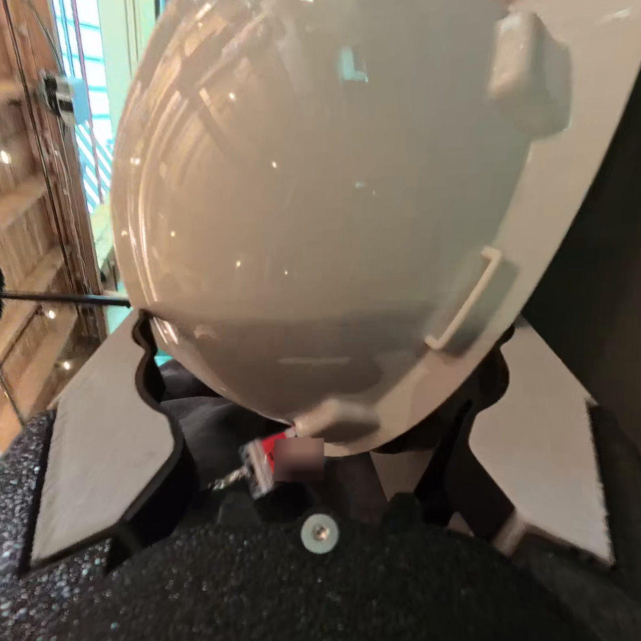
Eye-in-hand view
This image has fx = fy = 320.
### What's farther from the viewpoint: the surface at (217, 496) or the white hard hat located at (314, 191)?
surface at (217, 496)

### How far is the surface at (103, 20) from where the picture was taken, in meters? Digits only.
4.994

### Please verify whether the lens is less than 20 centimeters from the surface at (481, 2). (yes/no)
Yes

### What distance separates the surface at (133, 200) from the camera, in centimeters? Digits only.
11.1

